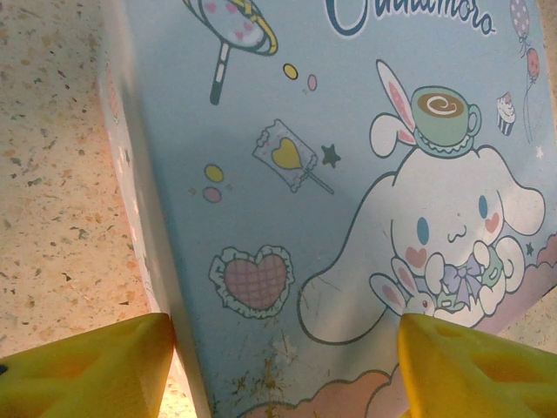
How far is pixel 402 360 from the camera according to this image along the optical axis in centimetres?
9.0

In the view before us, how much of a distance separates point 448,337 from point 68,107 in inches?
5.37

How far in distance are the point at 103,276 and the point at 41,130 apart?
55 mm

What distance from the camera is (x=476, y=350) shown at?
7.0cm

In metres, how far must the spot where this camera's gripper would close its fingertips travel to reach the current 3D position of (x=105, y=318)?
0.070

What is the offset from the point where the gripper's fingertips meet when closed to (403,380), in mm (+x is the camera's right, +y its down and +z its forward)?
(34, 14, 2)

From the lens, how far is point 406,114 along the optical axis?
100 millimetres

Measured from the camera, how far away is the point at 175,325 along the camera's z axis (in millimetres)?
85

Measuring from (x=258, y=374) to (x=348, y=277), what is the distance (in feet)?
0.104

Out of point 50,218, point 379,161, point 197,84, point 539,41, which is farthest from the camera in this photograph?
point 539,41

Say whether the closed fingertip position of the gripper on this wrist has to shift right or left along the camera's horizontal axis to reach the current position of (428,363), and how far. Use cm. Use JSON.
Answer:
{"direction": "right", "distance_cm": 3.2}

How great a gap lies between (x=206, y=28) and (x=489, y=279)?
0.120 m

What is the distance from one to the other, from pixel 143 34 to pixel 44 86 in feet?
0.242

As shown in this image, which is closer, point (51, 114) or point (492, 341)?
point (492, 341)

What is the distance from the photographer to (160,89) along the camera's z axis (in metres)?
0.067

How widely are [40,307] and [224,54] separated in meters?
0.102

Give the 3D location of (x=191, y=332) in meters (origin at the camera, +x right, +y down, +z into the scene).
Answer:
(-0.018, 0.025, 0.069)

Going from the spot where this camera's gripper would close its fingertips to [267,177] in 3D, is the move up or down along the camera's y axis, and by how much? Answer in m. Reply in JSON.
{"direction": "up", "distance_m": 0.041}

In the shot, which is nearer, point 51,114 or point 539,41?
point 51,114

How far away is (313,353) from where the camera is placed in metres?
0.081

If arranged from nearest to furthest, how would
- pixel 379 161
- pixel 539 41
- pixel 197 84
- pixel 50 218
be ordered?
pixel 197 84, pixel 379 161, pixel 50 218, pixel 539 41

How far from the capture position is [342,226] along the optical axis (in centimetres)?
8.7

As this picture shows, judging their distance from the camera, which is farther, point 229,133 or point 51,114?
point 51,114

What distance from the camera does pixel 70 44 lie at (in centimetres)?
12.0

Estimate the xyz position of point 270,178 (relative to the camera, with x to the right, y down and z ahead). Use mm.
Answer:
(-2, -7, 77)

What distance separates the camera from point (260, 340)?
0.075 m

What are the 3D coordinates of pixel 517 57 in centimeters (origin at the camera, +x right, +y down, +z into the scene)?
(9.3, -5.8, 13.0)
